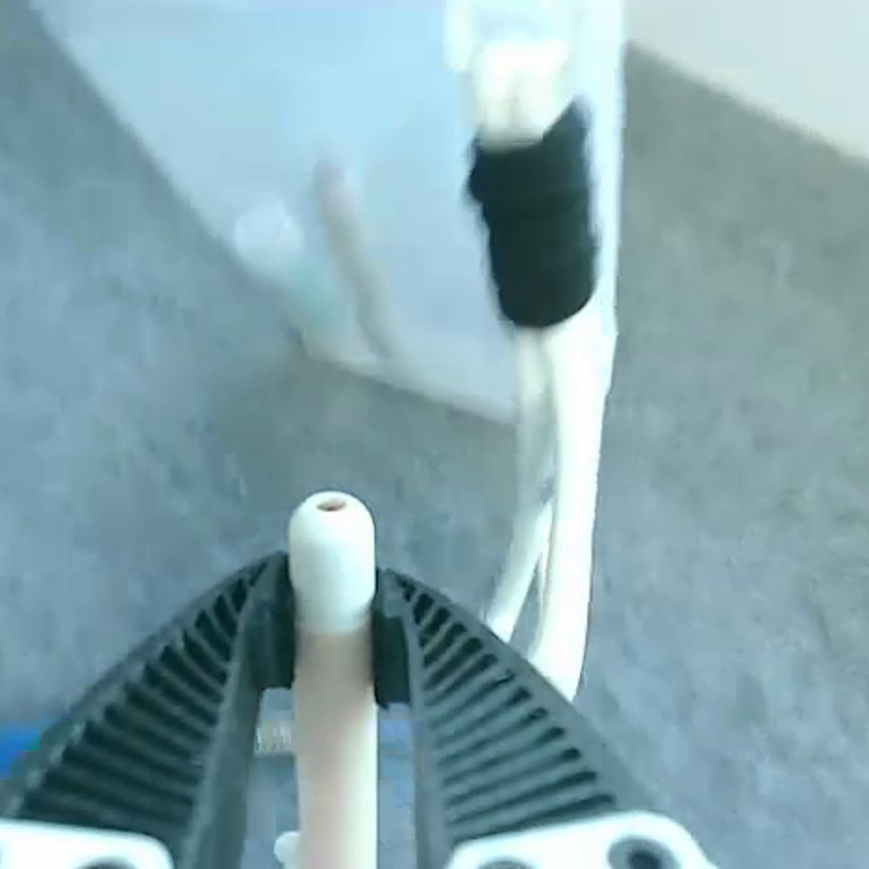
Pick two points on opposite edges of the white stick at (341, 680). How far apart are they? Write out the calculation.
True span ~ 1.1 cm
Edges: (295, 681), (371, 680)
Span in pixels = sqrt((371 - 295)**2 + (681 - 680)**2) = 76 px
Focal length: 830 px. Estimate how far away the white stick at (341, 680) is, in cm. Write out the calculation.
Distance = focal length * true span / span in pixels = 830 * 1.1 / 76 = 12.0 cm
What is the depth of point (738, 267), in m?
0.368
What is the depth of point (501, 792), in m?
0.083
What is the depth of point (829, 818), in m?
0.241
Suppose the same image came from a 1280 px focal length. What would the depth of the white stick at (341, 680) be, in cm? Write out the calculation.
Distance = focal length * true span / span in pixels = 1280 * 1.1 / 76 = 18.5 cm
